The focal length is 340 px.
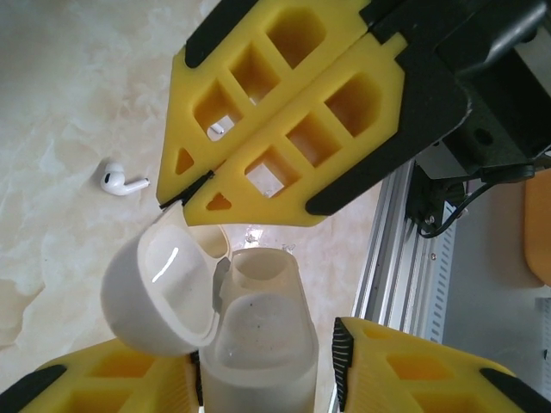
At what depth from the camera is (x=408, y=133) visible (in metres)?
0.069

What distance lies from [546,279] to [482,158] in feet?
2.308

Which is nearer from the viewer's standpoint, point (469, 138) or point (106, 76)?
point (469, 138)

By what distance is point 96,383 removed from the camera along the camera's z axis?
0.058 meters

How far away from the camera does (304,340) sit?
6.7cm

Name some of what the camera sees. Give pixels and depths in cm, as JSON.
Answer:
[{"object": "white charging case", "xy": [258, 344], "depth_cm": 6.6}, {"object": "aluminium rail", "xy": [405, 249], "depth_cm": 42.6}]

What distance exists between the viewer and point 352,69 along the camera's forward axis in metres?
0.069

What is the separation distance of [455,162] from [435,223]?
391 mm

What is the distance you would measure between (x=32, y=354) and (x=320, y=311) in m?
0.232

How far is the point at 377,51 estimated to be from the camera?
0.067 metres

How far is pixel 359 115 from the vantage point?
0.256 feet

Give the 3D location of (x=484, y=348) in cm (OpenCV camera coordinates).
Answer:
(31.8, 20.7, 49.6)

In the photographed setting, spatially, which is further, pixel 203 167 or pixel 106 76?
pixel 106 76

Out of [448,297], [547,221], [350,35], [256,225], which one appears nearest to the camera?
[350,35]

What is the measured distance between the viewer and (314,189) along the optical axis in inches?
3.02

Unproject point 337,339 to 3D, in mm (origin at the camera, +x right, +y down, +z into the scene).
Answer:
(17, 32, 84)

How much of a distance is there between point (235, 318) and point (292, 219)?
0.026 m

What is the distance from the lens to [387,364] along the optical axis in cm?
6.4
